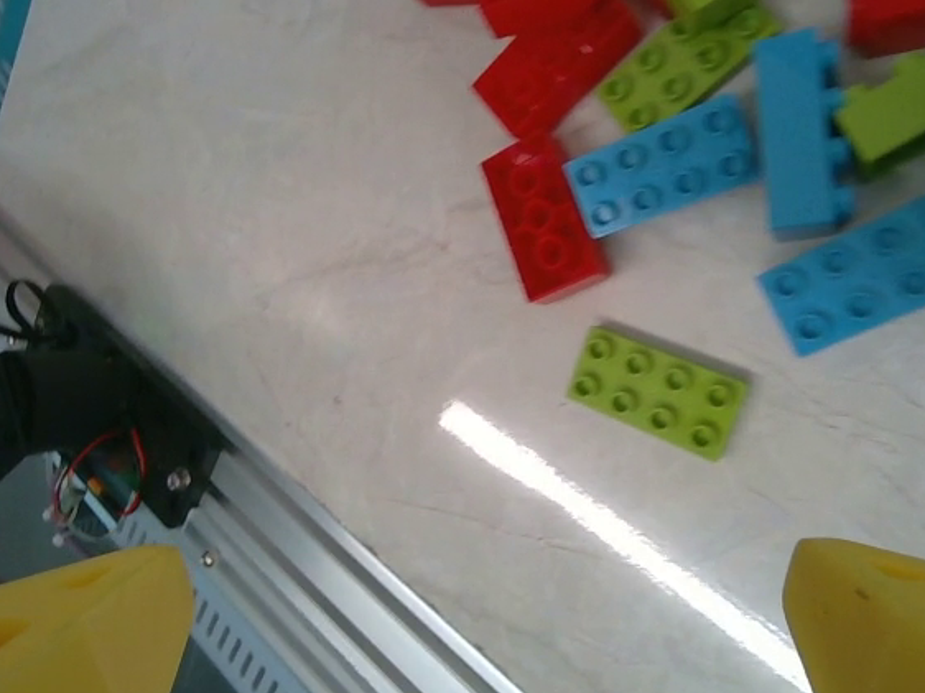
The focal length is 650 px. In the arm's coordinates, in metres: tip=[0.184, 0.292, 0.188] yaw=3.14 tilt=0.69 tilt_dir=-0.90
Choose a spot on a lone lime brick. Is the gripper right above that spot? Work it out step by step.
Lone lime brick: pixel (659, 392)
Where the gripper would land: (687, 449)
Error right in the picture ≈ -0.010 m
Error up in the picture ≈ 0.021 m
Picture right, in the arm's axes = (cos(yaw), sin(yaw)) = (cos(3.14), sin(3.14)) = (-1.000, 0.002)
Picture up, in the arm's axes = (-sin(yaw), cos(yaw)) = (-0.002, -1.000)
Move = error right × picture right + error up × picture up = -0.010 × (-1.000, 0.002) + 0.021 × (-0.002, -1.000) = (0.010, -0.021) m
Goal = tip + move = (0.184, 0.292) + (0.010, -0.021) = (0.194, 0.271) m
Distance to move = √(0.010² + (-0.021)²) = 0.023 m
Lined up (within 0.02 m)? 0.023 ≥ 0.02, so no
